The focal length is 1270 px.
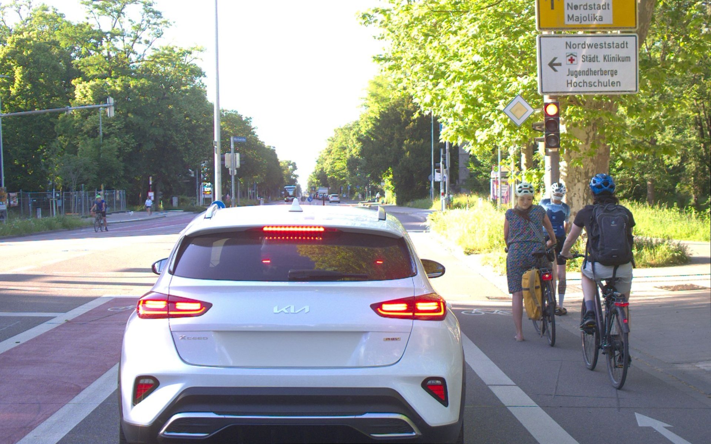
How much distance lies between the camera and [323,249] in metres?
6.47

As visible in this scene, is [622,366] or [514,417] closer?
[514,417]

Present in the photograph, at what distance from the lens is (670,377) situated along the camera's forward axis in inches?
441

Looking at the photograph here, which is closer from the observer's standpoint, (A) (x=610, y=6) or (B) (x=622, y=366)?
(B) (x=622, y=366)

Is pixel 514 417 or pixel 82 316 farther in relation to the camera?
pixel 82 316

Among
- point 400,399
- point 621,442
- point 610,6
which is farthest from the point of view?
point 610,6

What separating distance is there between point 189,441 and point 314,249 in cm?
113

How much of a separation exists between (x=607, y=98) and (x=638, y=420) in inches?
656

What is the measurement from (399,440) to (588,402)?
401 cm

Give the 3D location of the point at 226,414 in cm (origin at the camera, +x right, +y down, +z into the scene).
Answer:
(-62, 96, 624)

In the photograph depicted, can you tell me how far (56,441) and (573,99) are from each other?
62.4 ft

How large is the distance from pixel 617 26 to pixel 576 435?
14.9 meters

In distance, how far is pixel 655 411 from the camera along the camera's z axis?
9.50 metres

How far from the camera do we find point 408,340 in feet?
20.3

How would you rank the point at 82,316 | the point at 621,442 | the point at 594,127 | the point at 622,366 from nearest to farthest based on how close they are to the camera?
the point at 621,442
the point at 622,366
the point at 82,316
the point at 594,127

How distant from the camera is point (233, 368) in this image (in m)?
6.13

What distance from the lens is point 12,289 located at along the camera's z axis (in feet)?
66.3

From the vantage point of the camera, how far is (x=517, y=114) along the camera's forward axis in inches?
881

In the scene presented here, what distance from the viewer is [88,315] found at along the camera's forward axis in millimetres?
16397

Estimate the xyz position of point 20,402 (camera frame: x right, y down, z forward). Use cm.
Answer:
(-249, 138, 950)

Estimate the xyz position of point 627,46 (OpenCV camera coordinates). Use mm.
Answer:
(4809, -2980, 22281)

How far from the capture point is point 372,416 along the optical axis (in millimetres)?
6105

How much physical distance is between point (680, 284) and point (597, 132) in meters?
6.08
